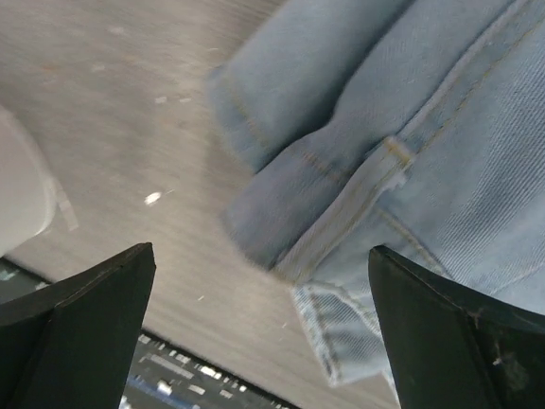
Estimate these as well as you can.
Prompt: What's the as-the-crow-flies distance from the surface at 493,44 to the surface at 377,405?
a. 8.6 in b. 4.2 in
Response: a

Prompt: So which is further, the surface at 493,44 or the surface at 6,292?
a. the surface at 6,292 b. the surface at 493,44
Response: a

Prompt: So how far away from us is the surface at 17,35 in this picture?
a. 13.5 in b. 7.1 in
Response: b

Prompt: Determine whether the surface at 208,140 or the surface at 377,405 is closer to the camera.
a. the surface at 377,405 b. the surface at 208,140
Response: b

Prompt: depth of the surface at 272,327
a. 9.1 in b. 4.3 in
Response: a

